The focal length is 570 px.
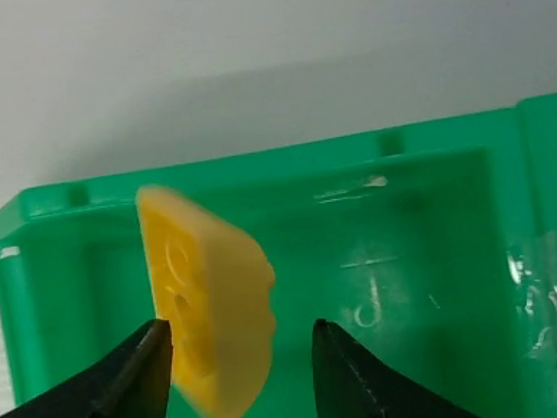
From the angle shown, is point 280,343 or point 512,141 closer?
point 512,141

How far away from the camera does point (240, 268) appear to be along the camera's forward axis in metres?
0.121

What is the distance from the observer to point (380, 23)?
0.795ft

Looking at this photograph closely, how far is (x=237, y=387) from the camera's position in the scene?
0.124 metres

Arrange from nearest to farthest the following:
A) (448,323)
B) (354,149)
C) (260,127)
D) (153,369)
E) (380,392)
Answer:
(380,392)
(153,369)
(354,149)
(448,323)
(260,127)

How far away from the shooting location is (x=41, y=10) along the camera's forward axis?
24.4cm

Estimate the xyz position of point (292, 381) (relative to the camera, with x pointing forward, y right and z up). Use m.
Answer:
(0.228, 0.006, -0.070)

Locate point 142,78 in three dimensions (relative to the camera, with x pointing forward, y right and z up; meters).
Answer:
(0.241, -0.058, 0.055)

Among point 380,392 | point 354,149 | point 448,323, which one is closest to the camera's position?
point 380,392

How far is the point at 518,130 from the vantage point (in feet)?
0.523

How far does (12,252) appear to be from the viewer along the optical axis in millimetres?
190

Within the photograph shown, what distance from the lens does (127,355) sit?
4.49 inches

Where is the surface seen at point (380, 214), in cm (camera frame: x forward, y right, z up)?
(23.0, 4.0, -0.2)

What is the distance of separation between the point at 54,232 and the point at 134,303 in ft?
0.193

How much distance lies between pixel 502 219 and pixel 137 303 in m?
0.145

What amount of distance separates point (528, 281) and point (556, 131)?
41 millimetres

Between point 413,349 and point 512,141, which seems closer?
point 512,141

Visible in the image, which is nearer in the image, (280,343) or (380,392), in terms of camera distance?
(380,392)

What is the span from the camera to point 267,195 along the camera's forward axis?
0.607 ft

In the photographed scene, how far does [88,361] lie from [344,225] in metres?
0.115

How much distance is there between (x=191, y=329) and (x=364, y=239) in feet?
0.385

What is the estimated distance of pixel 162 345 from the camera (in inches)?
5.28

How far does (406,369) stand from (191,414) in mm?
89
